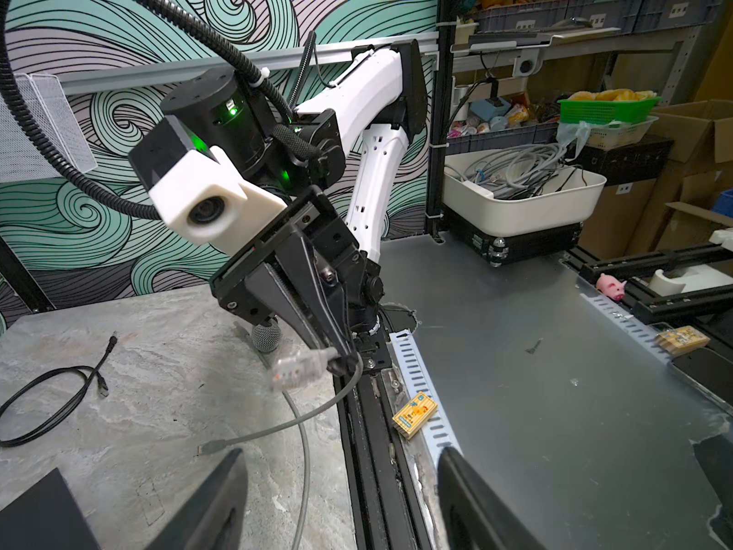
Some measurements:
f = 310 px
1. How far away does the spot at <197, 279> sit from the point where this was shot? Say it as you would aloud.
Seven hundred eighty-five millimetres.
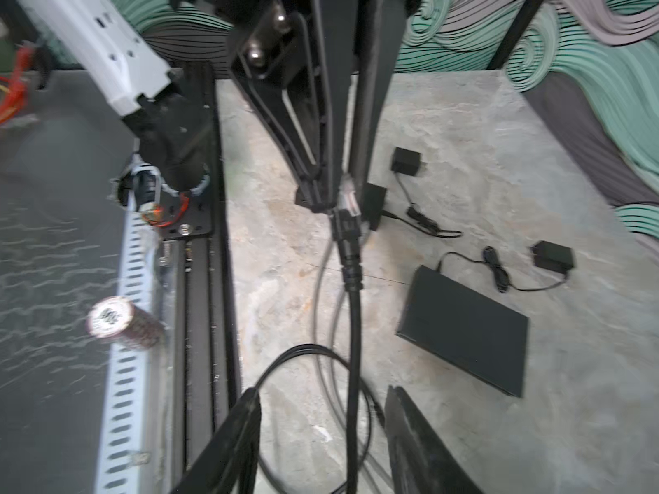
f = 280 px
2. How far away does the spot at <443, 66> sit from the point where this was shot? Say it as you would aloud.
Seven hundred forty-four millimetres.
